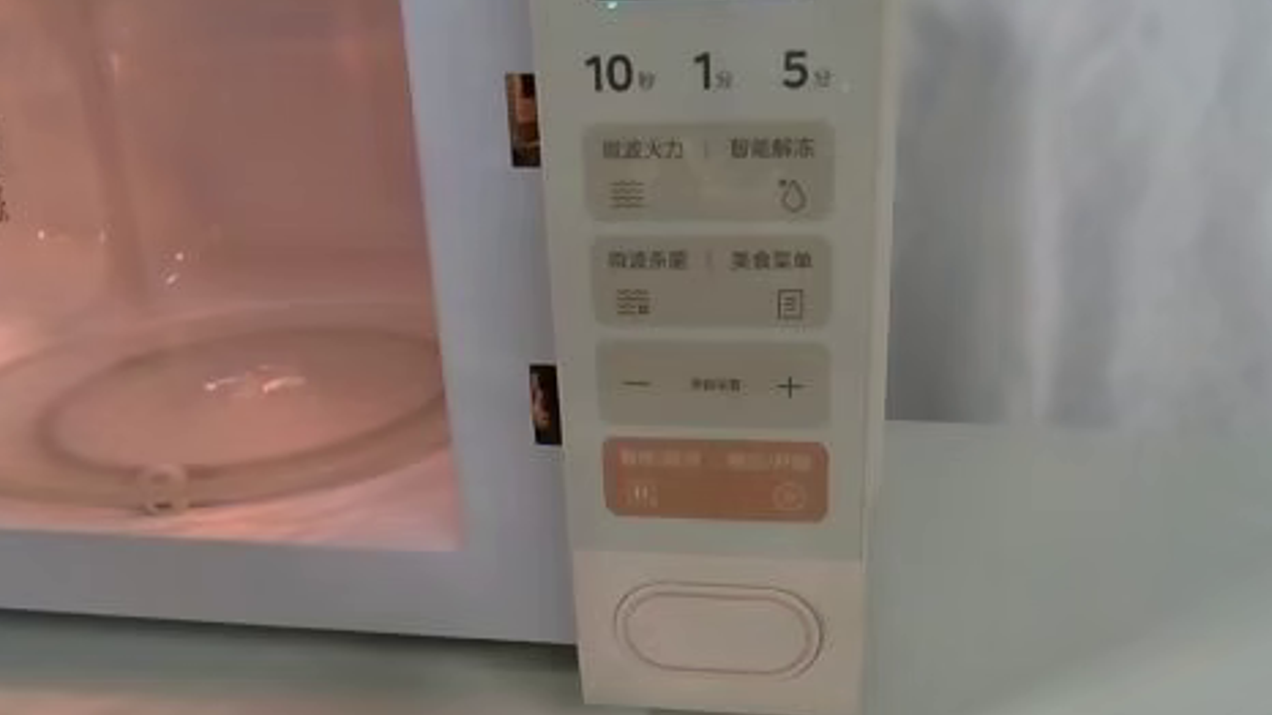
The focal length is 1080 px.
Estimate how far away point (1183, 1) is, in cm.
52.8
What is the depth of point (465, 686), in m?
0.35
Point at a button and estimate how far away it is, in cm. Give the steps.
Pixel: (678, 626)
Endpoints: (617, 625), (819, 633)
Apparent size = √((819 − 617)² + (633 − 625)²) = 202 px
Physical size ≈ 5.6 cm
Distance from the camera = focal length × physical size ÷ apparent size = 1080 × 5.6 ÷ 202 = 29.9 cm
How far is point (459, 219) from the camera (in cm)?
26.6
